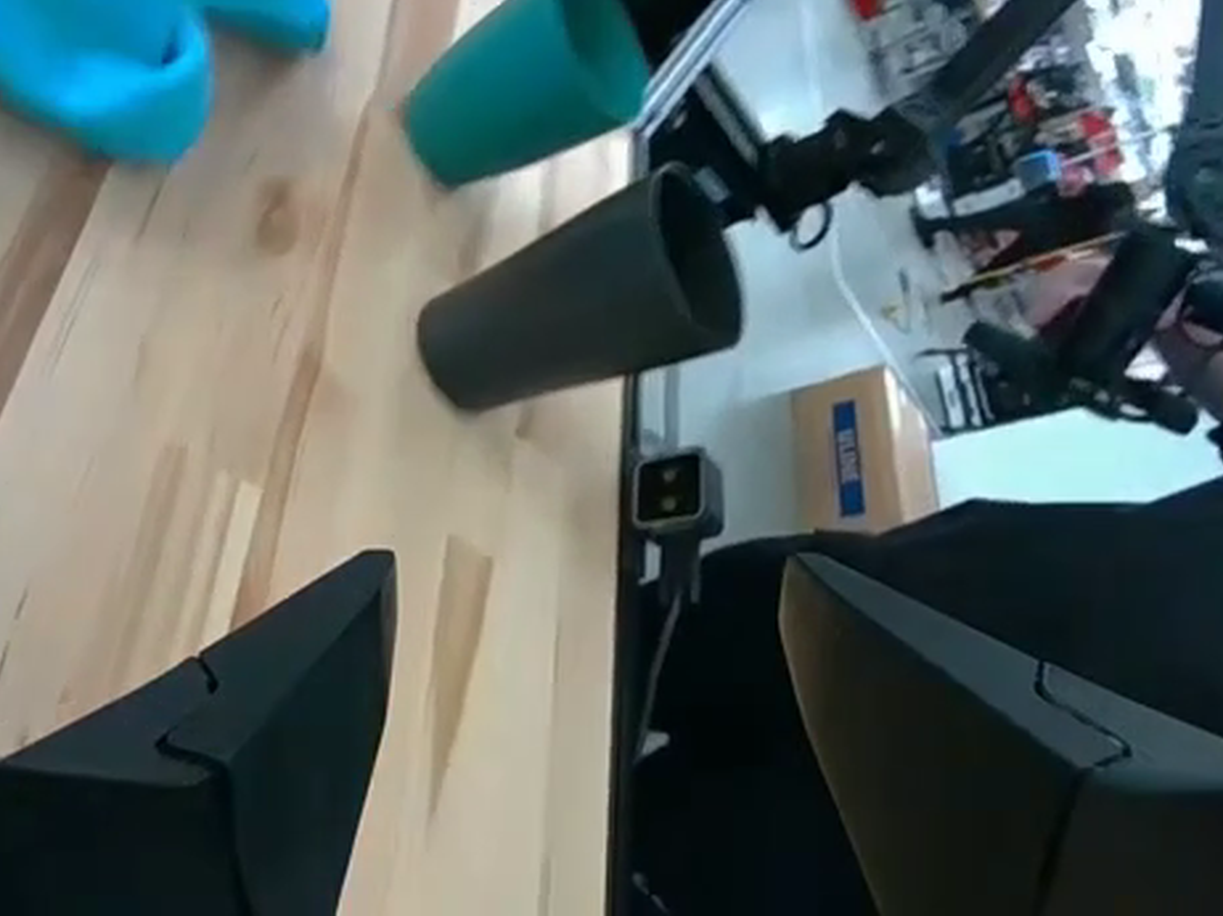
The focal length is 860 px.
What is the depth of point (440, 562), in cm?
37.0
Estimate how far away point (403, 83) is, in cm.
43.7
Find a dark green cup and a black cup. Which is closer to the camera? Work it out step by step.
Dark green cup: at (536, 83), depth ≈ 37.3 cm
Black cup: at (612, 303), depth ≈ 32.9 cm
Depths: 32.9 < 37.3
Closer to the camera: black cup
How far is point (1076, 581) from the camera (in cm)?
61.7
